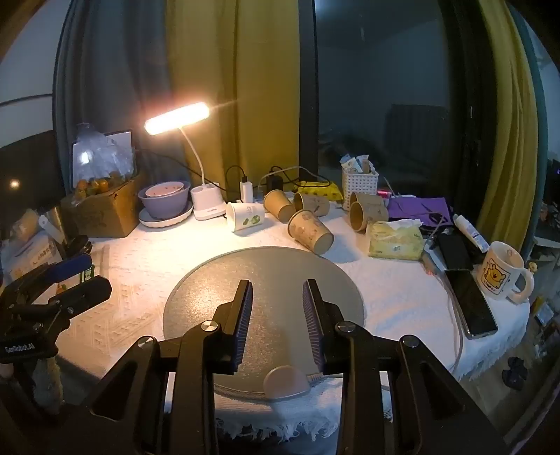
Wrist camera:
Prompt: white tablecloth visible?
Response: Yes

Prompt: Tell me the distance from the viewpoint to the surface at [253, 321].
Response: 29.0 centimetres

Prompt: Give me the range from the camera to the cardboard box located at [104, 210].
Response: 44.3 centimetres

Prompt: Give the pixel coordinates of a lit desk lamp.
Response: [206, 206]

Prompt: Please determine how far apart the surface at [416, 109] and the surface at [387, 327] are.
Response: 95.1 centimetres

